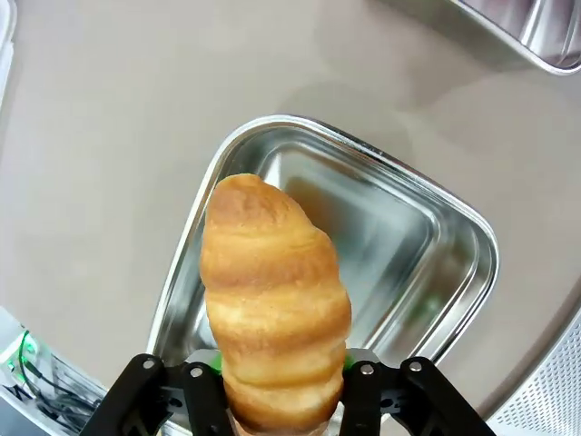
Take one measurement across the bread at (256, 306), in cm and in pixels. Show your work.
True size ≈ 4.2 cm
Endpoints: (209, 316), (344, 289)
Size in the image = √((344 − 209)² + (316 − 289)²) = 138 px
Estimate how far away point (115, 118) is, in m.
0.17
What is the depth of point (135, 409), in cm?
8.1
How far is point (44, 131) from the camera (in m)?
0.18
